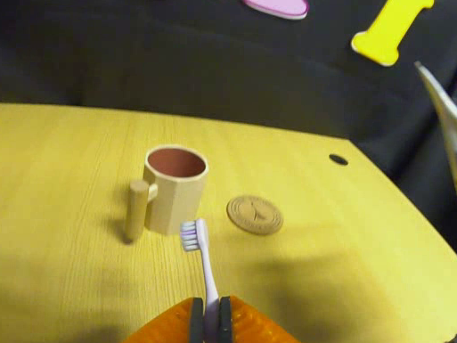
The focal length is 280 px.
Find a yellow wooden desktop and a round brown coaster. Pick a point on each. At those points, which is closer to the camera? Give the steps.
Yellow wooden desktop: pixel (1, 267), depth ~ 22.8 cm
Round brown coaster: pixel (255, 215), depth ~ 41.3 cm
Comparison: 22.8 < 41.3
Closer to the camera: yellow wooden desktop
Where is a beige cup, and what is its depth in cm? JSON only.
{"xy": [175, 187], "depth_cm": 29.4}
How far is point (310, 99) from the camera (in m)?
0.660
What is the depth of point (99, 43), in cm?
46.8
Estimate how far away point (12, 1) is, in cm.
33.1
